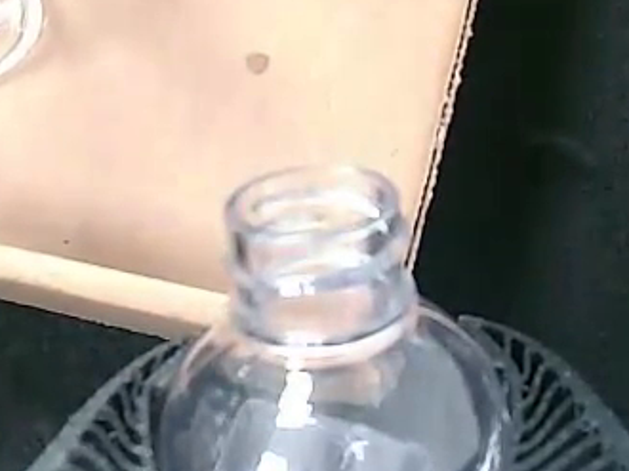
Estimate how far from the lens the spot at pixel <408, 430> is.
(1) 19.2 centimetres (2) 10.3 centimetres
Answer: (2)
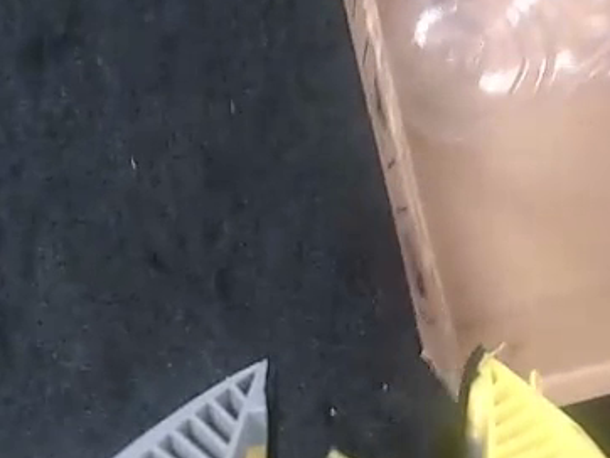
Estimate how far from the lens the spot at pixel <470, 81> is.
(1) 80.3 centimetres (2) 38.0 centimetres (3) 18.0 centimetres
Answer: (3)
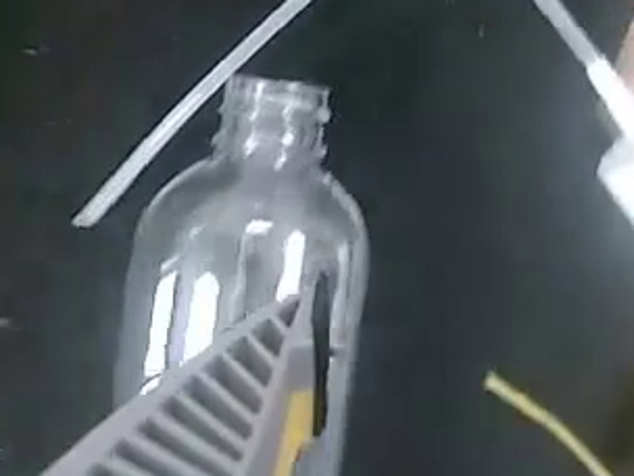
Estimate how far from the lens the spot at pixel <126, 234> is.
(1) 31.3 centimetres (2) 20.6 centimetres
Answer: (2)
